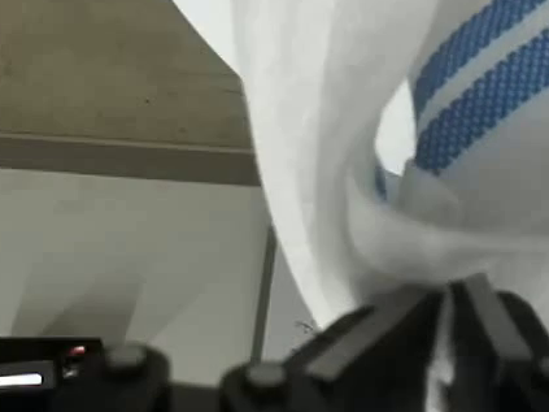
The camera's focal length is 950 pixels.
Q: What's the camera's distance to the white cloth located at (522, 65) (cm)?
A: ~18.8cm
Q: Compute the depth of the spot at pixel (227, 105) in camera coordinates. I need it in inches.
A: ~74.4in
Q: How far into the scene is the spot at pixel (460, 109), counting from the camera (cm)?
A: ~18.6cm
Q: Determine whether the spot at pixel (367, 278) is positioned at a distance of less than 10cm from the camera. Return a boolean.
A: false
